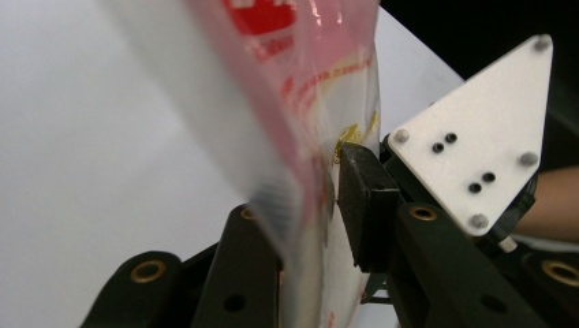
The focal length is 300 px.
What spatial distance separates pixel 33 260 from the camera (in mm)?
192

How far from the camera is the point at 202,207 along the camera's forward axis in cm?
24.7

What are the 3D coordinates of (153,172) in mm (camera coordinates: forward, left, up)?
(240, 110, -7)

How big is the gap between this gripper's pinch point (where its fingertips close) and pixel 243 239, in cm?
5.1

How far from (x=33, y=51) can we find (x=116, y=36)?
0.063m

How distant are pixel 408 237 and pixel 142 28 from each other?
304mm

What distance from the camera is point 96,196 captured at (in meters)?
0.218

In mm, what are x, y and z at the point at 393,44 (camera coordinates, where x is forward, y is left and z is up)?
(431, -152, 175)

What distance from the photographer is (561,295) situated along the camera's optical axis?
0.176 ft

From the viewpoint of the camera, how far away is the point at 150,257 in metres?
0.063

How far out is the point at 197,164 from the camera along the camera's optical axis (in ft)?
0.844

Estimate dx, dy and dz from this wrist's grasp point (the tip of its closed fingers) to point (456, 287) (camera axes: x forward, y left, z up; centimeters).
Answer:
(-6.1, -1.9, -1.9)

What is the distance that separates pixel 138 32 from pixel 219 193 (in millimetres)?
170

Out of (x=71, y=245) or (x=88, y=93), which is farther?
(x=88, y=93)

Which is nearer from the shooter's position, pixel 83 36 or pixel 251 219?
pixel 251 219

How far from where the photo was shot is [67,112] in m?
0.229

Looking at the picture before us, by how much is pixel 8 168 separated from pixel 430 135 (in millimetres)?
266

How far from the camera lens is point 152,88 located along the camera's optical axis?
263 mm

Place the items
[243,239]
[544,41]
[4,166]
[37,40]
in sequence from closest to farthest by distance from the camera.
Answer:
[243,239]
[544,41]
[4,166]
[37,40]

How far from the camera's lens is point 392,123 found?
0.376 m

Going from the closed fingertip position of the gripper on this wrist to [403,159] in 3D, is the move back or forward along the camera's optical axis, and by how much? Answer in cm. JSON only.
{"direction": "forward", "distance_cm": 1.9}

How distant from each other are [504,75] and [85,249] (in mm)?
268

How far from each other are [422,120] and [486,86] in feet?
0.106

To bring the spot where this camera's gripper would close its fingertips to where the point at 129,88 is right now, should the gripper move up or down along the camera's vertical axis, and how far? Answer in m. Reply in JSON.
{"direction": "up", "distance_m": 0.068}

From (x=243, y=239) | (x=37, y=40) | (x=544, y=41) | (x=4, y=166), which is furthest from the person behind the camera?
(x=37, y=40)

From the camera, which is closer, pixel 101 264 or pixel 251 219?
pixel 251 219

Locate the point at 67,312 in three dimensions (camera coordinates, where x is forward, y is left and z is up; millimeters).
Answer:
(190, 144, -96)
